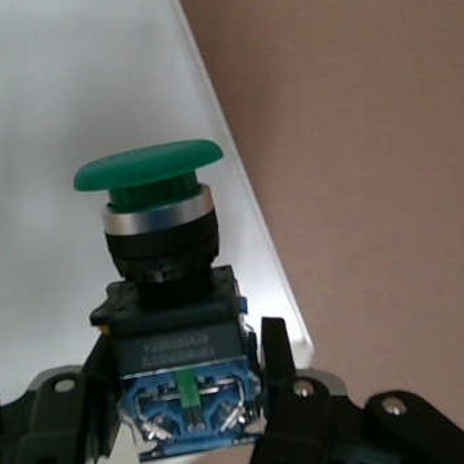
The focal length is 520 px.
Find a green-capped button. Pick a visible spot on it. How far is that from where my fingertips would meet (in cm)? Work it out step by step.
Where the fingertips would meet: pixel (200, 348), depth ~ 16.4 cm
Green-capped button: pixel (149, 177), depth ~ 13.2 cm
Forward = object depth - fingertip depth = 13.2 - 16.4 = -3.2 cm
Right of the fingertips ~ -1.1 cm
Down from the fingertips ~ -5.5 cm
Distance = sqrt(forward**2 + right**2 + down**2) = sqrt((-3.2)**2 + (-1.1)**2 + (-5.5)**2) = 6.5 cm
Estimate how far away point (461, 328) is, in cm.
31.1
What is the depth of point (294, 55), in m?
0.313
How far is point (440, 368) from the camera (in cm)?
31.0
